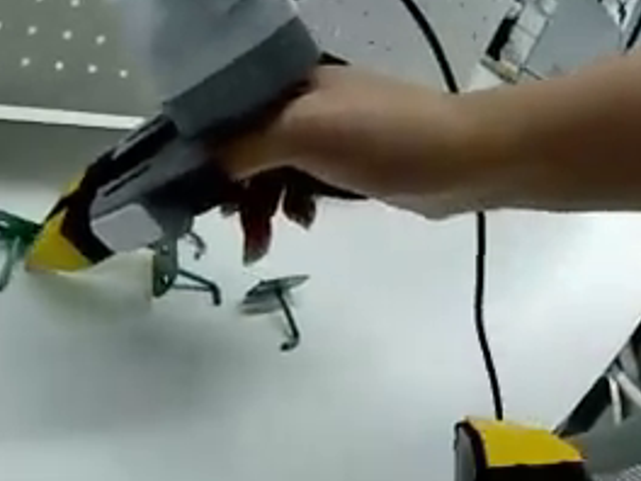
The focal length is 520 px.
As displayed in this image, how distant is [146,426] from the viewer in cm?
22.2

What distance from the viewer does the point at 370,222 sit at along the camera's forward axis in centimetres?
47.5

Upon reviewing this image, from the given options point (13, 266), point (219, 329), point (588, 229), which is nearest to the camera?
point (13, 266)

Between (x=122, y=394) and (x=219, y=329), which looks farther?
(x=219, y=329)

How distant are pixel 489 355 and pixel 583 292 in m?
0.32

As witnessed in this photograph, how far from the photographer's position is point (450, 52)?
0.55 metres

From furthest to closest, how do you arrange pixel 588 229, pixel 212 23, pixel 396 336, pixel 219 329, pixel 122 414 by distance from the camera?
pixel 588 229 > pixel 396 336 > pixel 219 329 > pixel 122 414 > pixel 212 23

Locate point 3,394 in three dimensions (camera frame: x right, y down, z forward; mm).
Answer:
(-135, 73, 190)

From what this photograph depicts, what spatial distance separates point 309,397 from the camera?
0.946 ft

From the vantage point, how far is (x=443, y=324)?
413 mm

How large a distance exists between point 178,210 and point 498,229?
0.51m

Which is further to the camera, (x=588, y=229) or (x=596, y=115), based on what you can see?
(x=588, y=229)

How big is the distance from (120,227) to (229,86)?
8.0 centimetres

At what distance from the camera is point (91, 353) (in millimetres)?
233

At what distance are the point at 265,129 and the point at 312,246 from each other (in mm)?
217

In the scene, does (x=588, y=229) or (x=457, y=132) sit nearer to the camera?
(x=457, y=132)

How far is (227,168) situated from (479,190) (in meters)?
0.10

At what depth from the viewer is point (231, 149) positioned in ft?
0.63

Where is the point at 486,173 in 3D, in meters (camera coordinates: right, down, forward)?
(0.063, -0.023, 0.184)

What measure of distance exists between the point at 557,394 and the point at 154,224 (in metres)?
0.40

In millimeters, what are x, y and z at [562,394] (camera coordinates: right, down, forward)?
(234, 142, 429)

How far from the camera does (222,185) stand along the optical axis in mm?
202

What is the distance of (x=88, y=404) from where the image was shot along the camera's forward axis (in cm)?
21.3
